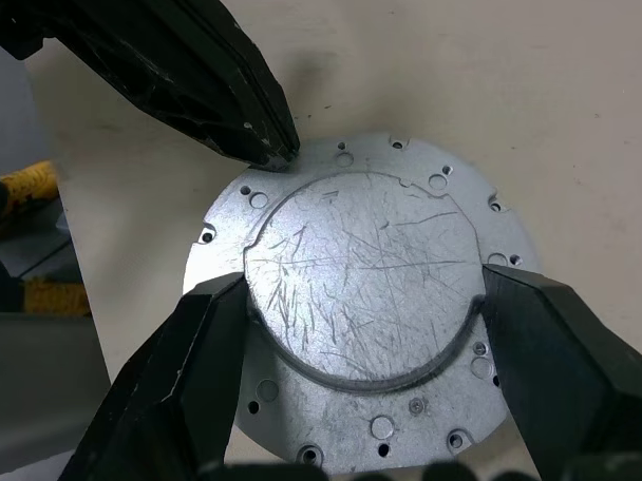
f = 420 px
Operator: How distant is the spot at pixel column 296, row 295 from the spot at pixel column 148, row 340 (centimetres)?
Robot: 3.8
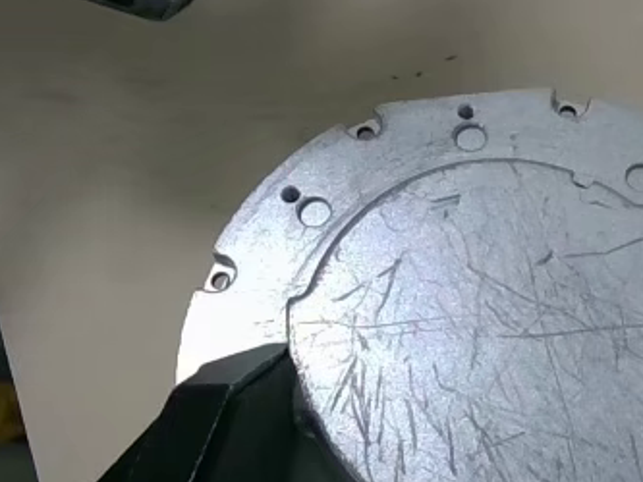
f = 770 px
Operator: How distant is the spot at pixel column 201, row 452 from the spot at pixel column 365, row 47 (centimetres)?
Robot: 12.3
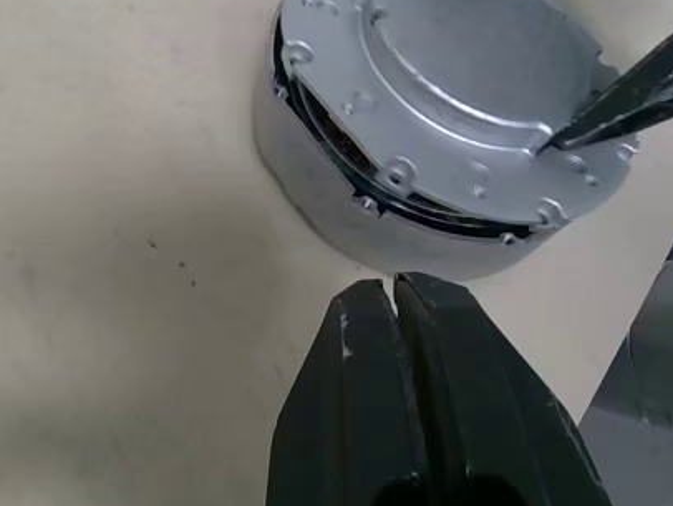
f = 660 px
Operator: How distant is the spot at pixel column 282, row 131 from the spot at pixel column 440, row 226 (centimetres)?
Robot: 4.2
